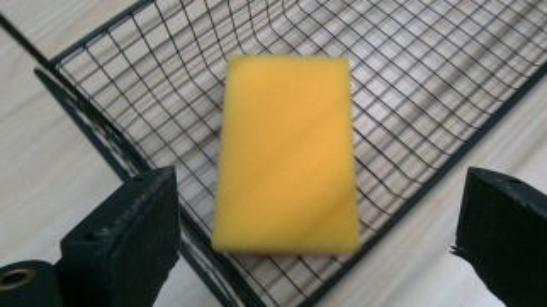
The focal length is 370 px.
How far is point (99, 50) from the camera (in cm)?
25.2
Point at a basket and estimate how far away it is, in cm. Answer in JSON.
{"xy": [452, 29], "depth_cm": 24.7}
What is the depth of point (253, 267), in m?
0.199
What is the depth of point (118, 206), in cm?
7.3
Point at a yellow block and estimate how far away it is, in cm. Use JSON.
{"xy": [286, 209], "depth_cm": 17.7}
